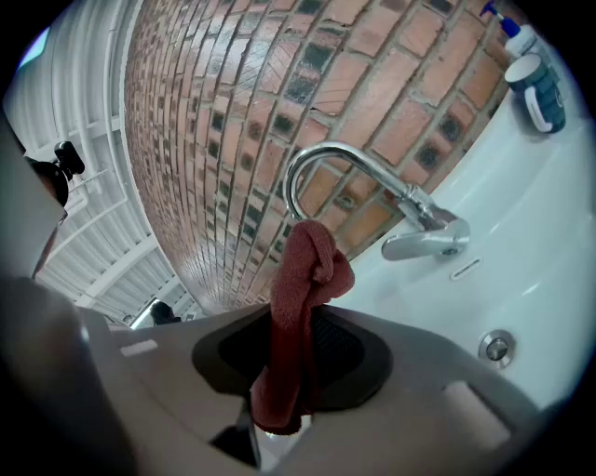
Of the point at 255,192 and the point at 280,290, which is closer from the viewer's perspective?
the point at 280,290

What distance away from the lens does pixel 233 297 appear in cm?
105.1

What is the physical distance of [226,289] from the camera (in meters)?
1.00

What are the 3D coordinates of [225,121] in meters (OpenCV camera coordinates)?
(-0.171, -0.274, 0.258)

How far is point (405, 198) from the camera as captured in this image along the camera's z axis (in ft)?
0.52

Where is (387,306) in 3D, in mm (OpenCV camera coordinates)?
(179, 139, 235)

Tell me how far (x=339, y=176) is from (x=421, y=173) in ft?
0.48

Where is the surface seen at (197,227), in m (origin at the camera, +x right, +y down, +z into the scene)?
(-0.489, -0.044, 0.607)

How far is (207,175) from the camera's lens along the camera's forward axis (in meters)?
0.38

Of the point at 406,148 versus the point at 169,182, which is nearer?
the point at 406,148

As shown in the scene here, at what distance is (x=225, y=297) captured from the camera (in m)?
1.17

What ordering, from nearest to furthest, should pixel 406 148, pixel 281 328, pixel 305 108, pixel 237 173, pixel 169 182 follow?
1. pixel 281 328
2. pixel 406 148
3. pixel 305 108
4. pixel 237 173
5. pixel 169 182

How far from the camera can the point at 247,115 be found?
0.24 meters

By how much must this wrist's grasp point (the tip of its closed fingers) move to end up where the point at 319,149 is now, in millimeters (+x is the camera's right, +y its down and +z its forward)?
(36, -165, 57)

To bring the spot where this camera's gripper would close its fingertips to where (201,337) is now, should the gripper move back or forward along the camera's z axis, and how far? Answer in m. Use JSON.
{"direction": "back", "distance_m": 0.056}

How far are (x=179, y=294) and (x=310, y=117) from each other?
203.15 inches

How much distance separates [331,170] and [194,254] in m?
1.06

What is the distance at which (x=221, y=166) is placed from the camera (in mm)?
343

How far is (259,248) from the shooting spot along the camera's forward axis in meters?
0.48

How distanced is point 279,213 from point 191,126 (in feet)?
1.27

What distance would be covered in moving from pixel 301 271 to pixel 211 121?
426 millimetres

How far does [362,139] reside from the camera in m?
0.20

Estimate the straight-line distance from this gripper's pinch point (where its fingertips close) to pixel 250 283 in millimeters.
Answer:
667

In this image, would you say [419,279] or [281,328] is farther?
[419,279]

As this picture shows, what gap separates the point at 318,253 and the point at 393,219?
23.8 centimetres

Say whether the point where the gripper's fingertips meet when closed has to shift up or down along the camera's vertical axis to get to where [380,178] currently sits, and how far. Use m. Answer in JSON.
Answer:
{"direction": "up", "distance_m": 0.129}

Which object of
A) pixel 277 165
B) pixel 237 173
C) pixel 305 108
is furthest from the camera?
pixel 237 173
